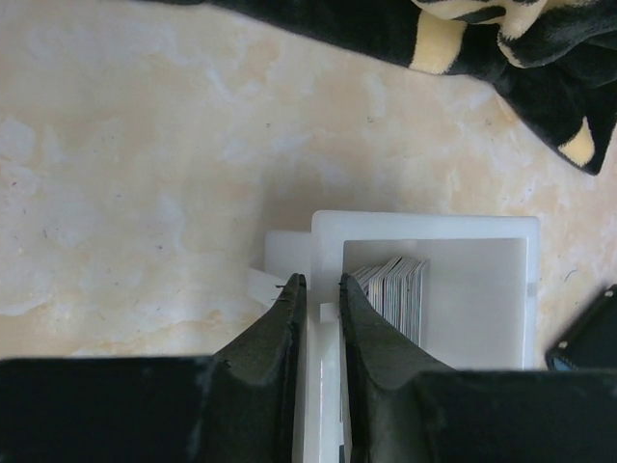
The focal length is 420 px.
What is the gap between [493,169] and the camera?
0.951 ft

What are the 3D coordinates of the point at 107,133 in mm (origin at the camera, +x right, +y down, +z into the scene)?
(-86, -42, 181)

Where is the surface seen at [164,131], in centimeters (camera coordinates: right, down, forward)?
(-6.5, -4.5, 19.1)

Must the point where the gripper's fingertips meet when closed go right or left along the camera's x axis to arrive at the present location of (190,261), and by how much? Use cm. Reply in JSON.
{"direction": "left", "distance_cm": 6.1}

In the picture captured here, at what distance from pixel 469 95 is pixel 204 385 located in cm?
28.9

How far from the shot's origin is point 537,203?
12.36 inches

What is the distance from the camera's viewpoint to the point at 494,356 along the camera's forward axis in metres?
0.20

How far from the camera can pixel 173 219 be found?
0.638 feet

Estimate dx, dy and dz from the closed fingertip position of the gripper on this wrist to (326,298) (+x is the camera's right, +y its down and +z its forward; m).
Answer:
(0.000, 0.003, -0.007)

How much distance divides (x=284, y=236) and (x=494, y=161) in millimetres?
171

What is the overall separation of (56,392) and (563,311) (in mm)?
386

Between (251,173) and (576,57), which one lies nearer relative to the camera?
(251,173)

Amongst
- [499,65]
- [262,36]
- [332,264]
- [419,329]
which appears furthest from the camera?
[499,65]

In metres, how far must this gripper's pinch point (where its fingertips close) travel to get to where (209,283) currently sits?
0.08

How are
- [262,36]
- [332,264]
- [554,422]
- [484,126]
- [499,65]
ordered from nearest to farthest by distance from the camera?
[554,422]
[332,264]
[262,36]
[499,65]
[484,126]

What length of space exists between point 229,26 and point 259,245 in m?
0.11

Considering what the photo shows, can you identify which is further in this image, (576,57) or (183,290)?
(576,57)

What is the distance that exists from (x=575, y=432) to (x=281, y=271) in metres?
0.18

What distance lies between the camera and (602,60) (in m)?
0.24

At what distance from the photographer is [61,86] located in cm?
17.3

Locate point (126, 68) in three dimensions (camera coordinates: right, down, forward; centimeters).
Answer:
(-7.9, -7.1, 18.3)

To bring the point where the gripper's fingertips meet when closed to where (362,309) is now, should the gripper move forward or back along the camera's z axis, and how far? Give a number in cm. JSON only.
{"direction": "back", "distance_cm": 4.0}

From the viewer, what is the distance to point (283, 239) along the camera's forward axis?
0.21m

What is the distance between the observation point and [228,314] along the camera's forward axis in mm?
208

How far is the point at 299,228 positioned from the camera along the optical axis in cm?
22.4

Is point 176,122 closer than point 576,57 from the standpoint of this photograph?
Yes
